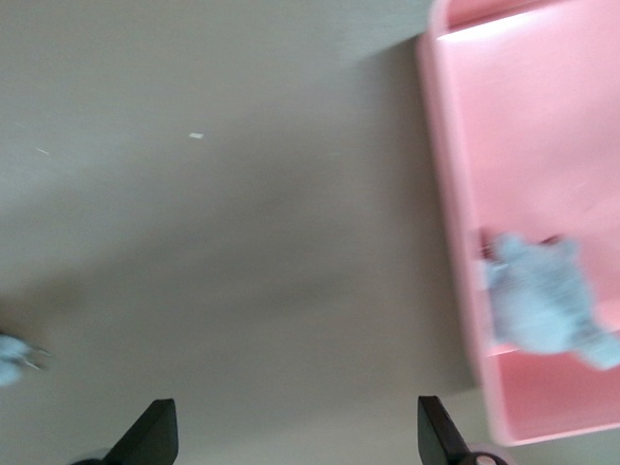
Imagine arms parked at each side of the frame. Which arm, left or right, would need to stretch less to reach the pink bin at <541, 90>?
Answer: right
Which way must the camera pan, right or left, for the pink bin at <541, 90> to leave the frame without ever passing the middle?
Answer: left
